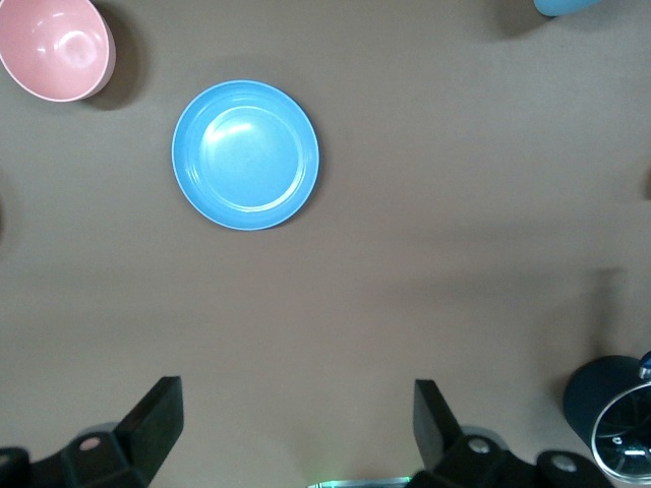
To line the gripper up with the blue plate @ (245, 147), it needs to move 4 inches to the left.
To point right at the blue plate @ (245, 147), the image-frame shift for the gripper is up.
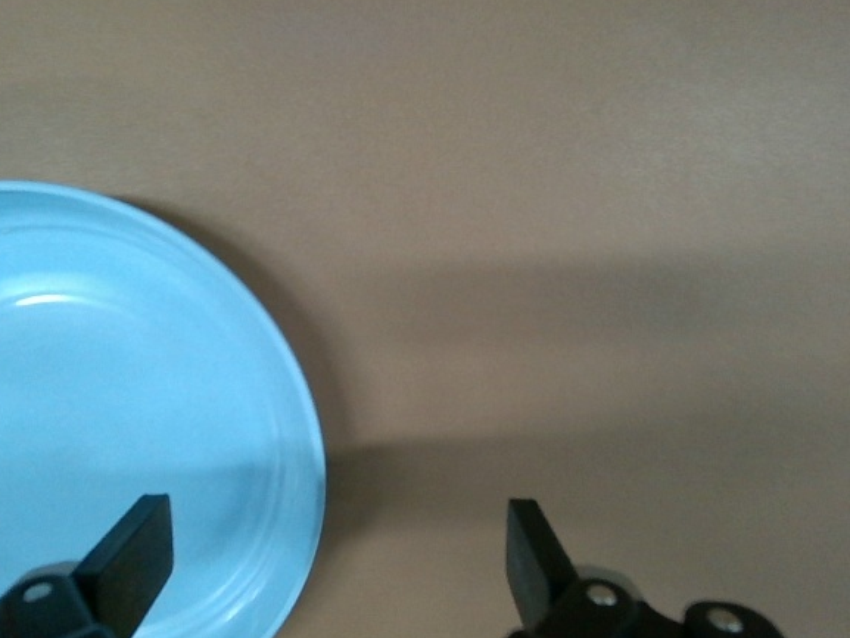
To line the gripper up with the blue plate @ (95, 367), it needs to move 4 inches to the left.
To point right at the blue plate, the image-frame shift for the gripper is up.
